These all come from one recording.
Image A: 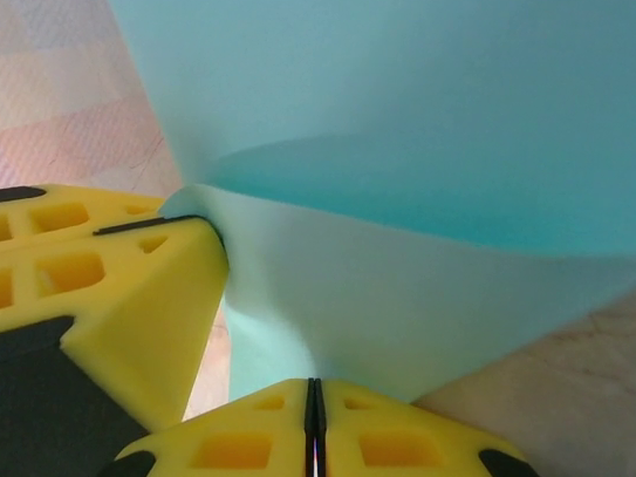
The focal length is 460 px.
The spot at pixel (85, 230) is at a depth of 9 centimeters.
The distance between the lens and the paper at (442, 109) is 5 centimeters.
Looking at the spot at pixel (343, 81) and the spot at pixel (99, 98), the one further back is the spot at pixel (99, 98).
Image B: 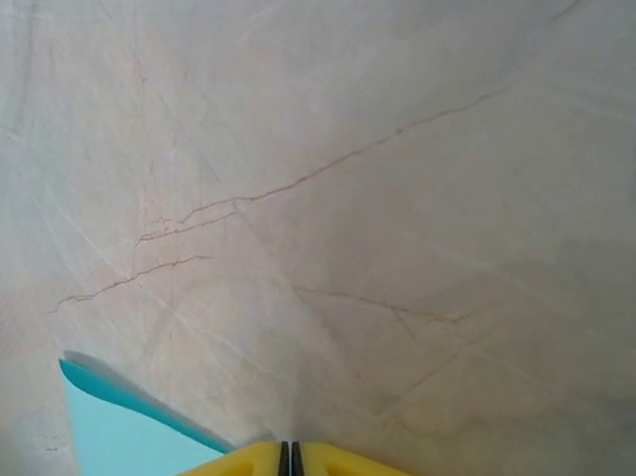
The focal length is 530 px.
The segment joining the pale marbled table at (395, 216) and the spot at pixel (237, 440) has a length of 6 centimeters.
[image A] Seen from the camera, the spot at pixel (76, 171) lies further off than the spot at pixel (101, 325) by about 9 centimeters.
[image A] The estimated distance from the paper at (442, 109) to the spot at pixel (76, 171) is 14 centimeters.
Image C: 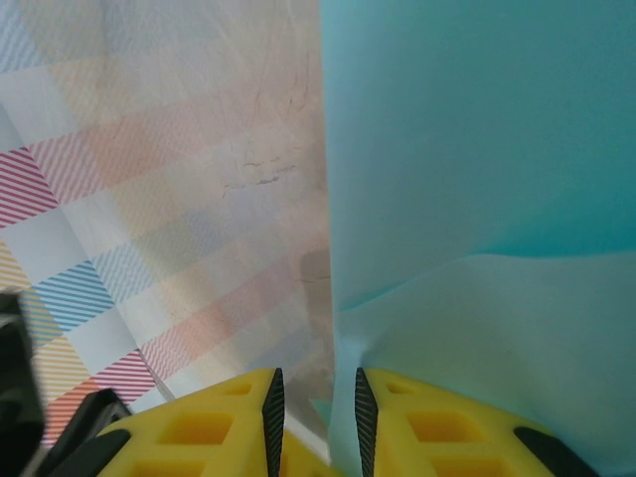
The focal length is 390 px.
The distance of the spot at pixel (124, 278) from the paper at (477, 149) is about 37 centimeters.
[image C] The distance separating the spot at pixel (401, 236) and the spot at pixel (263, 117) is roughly 4 centimeters.
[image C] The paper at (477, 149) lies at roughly 5 centimeters from the camera.
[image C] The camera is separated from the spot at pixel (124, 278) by 36 centimeters.
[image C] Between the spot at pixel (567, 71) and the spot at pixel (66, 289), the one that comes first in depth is the spot at pixel (567, 71).
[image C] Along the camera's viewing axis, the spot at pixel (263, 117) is 8 centimeters out.
